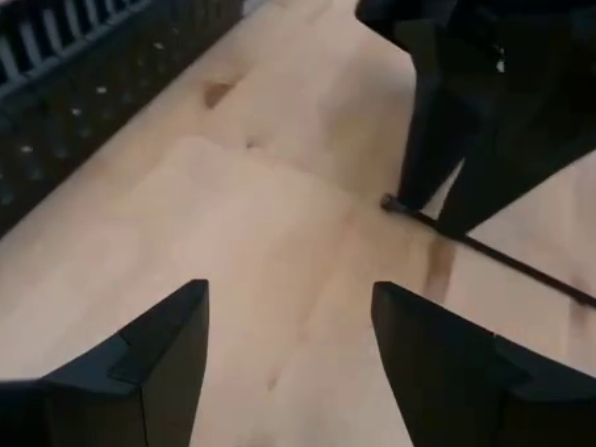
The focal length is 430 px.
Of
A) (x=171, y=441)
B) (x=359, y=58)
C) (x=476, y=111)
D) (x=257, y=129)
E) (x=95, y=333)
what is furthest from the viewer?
(x=359, y=58)

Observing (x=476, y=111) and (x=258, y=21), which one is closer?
(x=476, y=111)

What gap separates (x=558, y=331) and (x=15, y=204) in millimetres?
209

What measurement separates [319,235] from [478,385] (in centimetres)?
11.3

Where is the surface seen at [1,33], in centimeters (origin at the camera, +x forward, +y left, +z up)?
(16.9, 12.6, 8.1)

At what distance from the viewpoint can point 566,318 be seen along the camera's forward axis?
17.5 centimetres

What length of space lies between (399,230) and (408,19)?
0.106 m

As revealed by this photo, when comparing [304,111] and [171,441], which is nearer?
[171,441]

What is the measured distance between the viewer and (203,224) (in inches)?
6.60

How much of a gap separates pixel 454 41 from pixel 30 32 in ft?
0.614

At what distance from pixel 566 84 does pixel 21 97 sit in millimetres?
176

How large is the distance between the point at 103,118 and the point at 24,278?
0.077 m

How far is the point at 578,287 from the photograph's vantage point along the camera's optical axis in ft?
0.617

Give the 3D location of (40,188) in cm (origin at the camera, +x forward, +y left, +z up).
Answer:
(15.5, 10.0, 1.4)

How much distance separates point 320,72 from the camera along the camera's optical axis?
0.845ft

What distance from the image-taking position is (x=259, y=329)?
144 millimetres

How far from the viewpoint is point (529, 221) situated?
0.683ft

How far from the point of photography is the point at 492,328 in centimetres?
16.5

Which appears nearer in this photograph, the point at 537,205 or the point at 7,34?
the point at 7,34

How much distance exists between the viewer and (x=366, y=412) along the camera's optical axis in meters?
0.134

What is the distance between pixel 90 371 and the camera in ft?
0.188

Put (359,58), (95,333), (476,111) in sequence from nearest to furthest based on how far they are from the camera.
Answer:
(95,333) < (476,111) < (359,58)

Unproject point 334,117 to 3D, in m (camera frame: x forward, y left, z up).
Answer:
(0.231, -0.019, 0.057)
